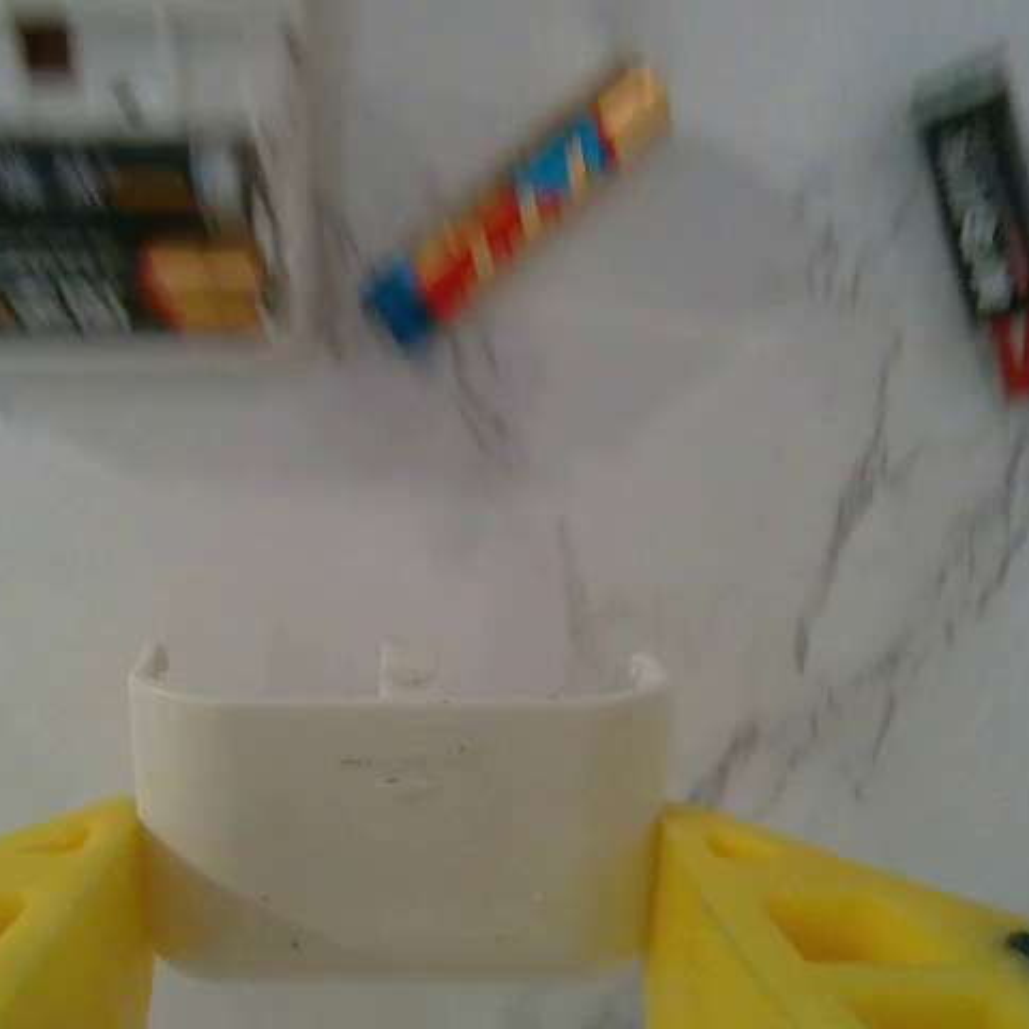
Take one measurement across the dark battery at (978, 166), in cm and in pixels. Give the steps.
True span ≈ 3.3 cm
Edges: (952, 65), (1016, 312)
Span in the image = √((1016 − 952)² + (312 − 65)²) = 255 px
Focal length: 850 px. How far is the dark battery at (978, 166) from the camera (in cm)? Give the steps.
Distance = focal length × true span / span in the image = 850 × 3.3 / 255 = 11.0 cm
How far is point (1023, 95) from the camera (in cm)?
10.8
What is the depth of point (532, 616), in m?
0.114
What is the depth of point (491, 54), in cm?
10.3
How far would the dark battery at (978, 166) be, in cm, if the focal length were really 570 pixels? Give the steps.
Distance = focal length × true span / span in the image = 570 × 3.3 / 255 = 7.4 cm
